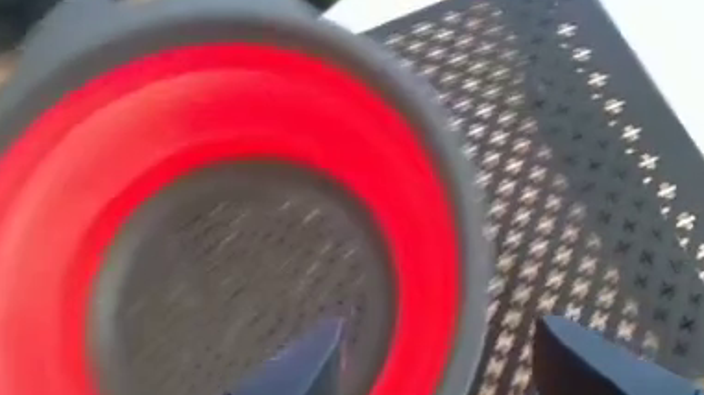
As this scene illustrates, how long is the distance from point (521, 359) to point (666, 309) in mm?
64

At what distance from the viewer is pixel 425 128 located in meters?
0.20

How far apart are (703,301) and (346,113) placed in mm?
167

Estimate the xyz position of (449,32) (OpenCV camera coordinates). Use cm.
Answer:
(4.9, -8.2, 30.4)

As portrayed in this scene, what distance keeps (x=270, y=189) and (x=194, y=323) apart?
7.0 centimetres

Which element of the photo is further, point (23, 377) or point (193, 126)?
point (193, 126)

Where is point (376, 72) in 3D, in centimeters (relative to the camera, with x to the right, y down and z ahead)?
(0.9, -4.4, 21.7)

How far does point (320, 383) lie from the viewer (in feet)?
0.26

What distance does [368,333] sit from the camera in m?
0.25

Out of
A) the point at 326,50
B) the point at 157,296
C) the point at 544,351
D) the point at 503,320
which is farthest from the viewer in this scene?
the point at 157,296

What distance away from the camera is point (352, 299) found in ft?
0.85

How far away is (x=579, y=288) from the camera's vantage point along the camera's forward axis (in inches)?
9.82

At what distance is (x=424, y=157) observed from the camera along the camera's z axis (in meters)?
0.21

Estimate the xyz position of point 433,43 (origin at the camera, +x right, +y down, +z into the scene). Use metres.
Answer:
(0.041, -0.076, 0.303)

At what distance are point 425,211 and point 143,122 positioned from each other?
0.12m

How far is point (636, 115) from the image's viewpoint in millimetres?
275

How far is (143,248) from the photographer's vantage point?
11.17 inches

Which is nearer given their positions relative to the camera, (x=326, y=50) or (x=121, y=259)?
(x=326, y=50)

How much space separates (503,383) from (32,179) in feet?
0.66

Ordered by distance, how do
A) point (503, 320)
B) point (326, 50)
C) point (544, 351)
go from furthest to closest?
point (503, 320)
point (326, 50)
point (544, 351)

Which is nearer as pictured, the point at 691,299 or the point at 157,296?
the point at 691,299

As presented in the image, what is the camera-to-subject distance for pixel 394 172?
228mm

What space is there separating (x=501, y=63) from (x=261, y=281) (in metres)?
0.15
